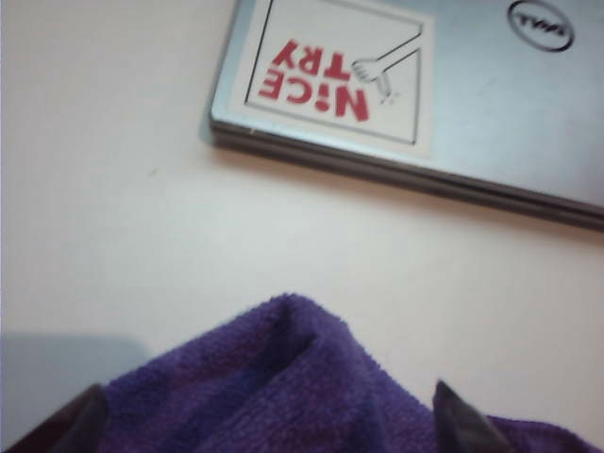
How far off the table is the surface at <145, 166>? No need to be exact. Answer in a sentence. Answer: It's 0 inches up.
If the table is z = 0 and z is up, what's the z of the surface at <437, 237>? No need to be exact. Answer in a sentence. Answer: Its height is 0 inches.
